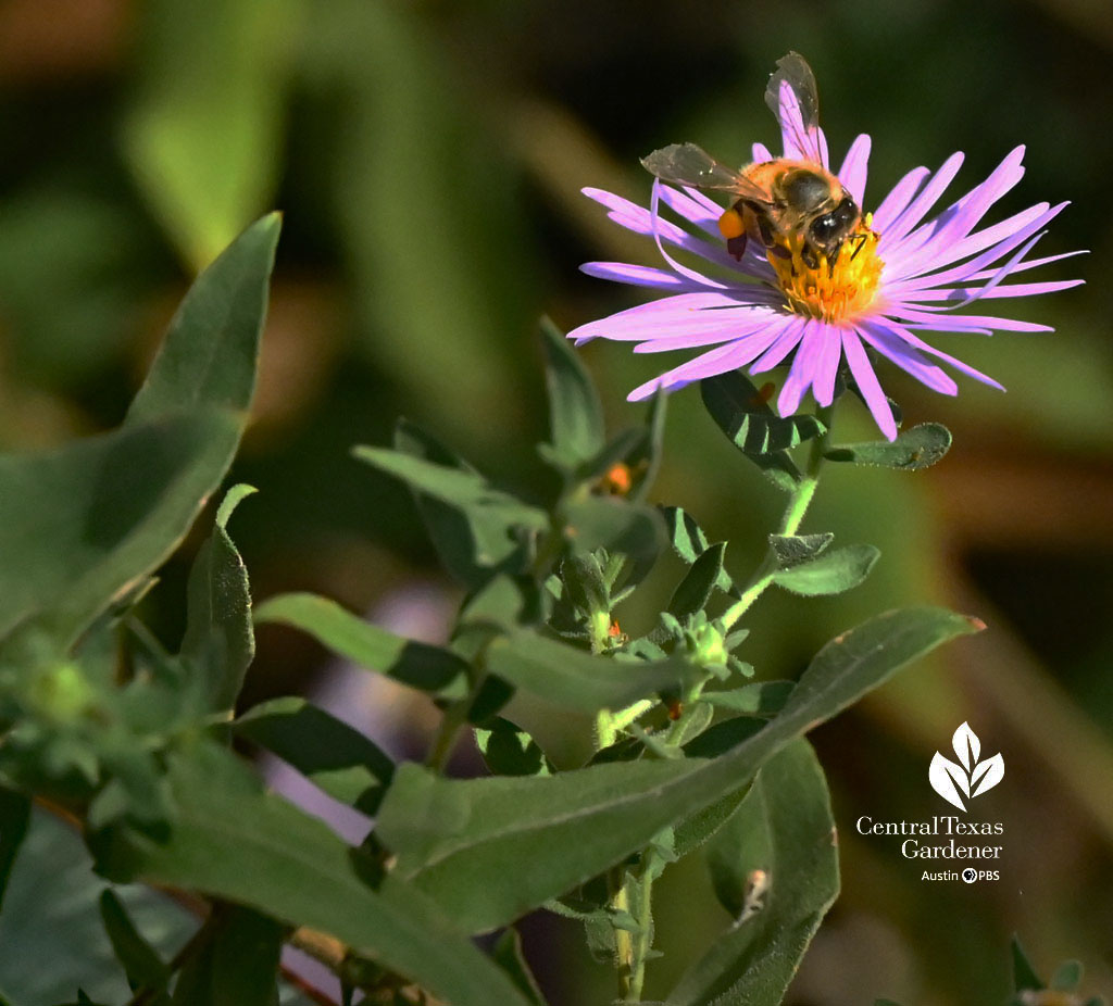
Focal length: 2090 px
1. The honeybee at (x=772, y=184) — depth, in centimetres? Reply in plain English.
The range from the camera to the honeybee at (x=772, y=184) is 15.1 centimetres.
